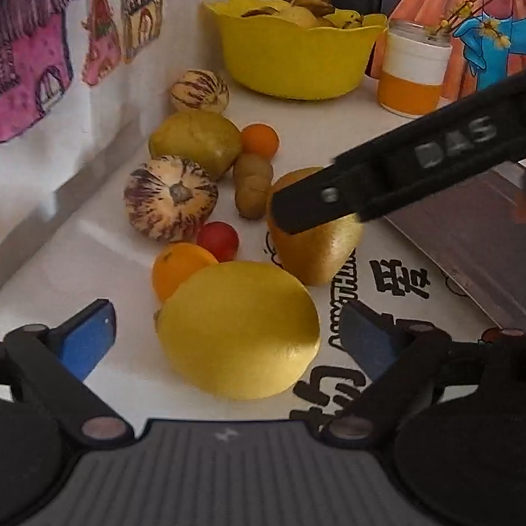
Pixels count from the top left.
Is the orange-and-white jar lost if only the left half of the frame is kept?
yes
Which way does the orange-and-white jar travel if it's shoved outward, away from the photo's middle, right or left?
right
